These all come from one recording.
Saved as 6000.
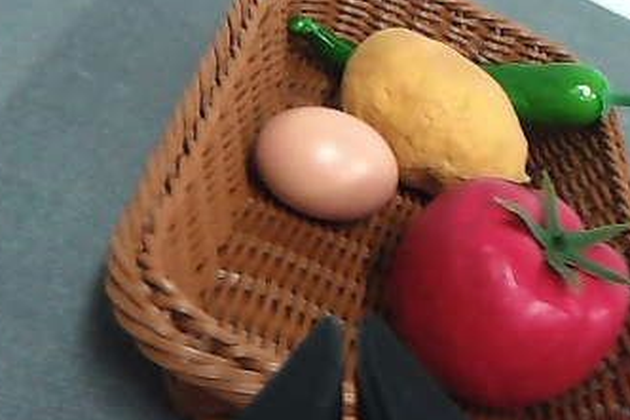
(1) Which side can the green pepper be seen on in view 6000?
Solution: right
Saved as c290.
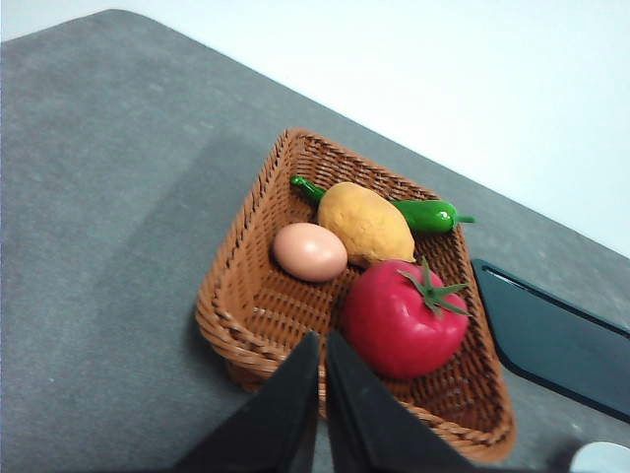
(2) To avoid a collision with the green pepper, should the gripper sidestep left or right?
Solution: left
